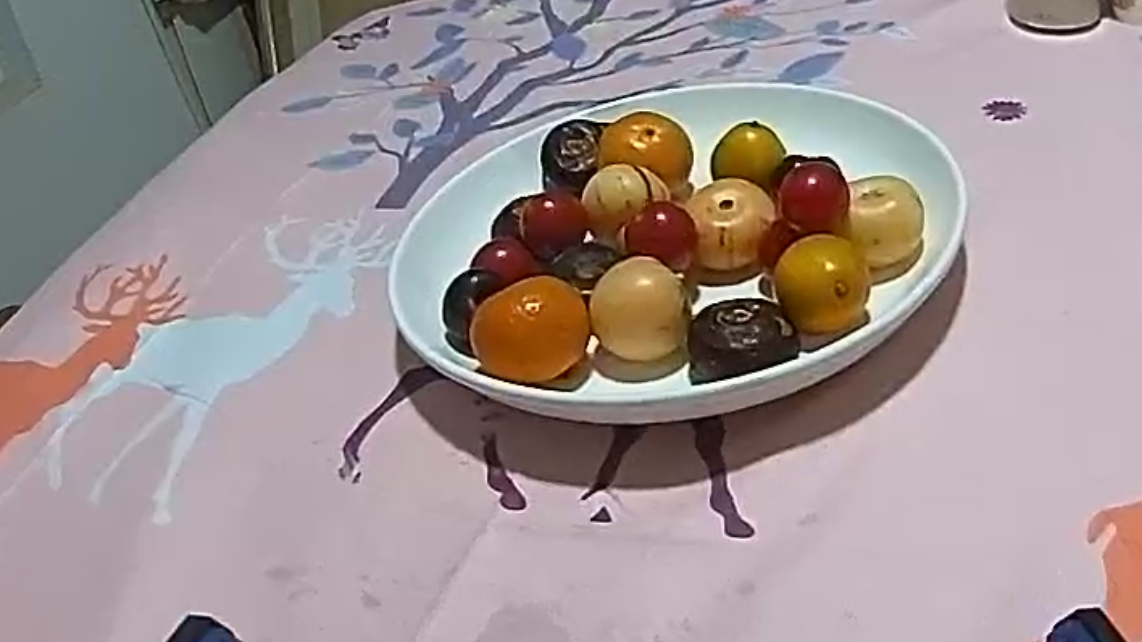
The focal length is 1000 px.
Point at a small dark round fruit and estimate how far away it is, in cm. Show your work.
Location: (736, 341)
Endpoints: (687, 347), (795, 325)
Apparent size = sqrt((795 - 687)^2 + (347 - 325)^2) = 110 px
Actual size: about 4.1 cm
Depth = focal length * actual size / apparent size = 1000 * 4.1 / 110 = 37.3 cm
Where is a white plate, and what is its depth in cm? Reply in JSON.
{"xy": [862, 136], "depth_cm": 48.2}
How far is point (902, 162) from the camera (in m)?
0.46
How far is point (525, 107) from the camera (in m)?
0.64
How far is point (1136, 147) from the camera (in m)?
0.48
